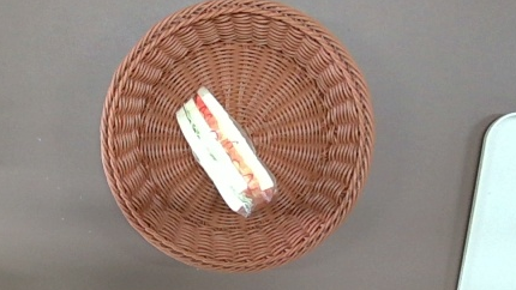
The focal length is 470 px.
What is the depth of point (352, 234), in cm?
57.8
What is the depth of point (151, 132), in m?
0.543
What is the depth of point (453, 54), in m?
0.529
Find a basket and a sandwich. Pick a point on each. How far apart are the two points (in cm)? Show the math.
Basket: at (143, 114), depth ≈ 53.7 cm
Sandwich: at (225, 150), depth ≈ 47.1 cm
Offset across the image ≈ 10.5 cm
Depth offset = 53.7 - 47.1 = 6.6 cm
Total distance = √(offset across the image² + depth offset²) = √(10.5² + 6.6²) = 12.4 cm
